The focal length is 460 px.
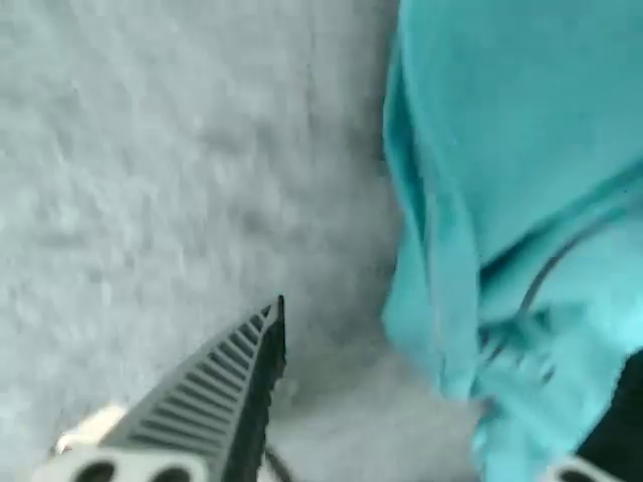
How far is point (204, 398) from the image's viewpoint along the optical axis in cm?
9.2

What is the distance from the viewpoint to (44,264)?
0.181m

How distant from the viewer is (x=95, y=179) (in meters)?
0.161

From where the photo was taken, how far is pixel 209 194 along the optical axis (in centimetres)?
16.3

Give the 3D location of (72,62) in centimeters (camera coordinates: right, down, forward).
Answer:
(-7.2, -5.3, 13.9)

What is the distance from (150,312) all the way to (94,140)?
76mm

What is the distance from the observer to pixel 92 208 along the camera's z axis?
0.549 feet

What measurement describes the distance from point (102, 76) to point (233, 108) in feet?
0.133

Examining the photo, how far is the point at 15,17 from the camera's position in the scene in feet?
0.433

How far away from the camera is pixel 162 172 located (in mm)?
158

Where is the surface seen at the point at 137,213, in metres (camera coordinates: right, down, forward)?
(-0.064, -0.009, 0.168)

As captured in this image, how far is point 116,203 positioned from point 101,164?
0.60 inches

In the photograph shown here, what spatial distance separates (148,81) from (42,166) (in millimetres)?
52

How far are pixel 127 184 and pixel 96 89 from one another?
3.3cm

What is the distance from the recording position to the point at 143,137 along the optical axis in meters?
0.151

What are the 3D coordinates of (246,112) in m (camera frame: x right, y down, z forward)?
(-0.021, -0.040, 0.145)

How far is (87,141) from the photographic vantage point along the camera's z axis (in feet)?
0.503

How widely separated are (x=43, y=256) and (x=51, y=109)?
0.061 meters
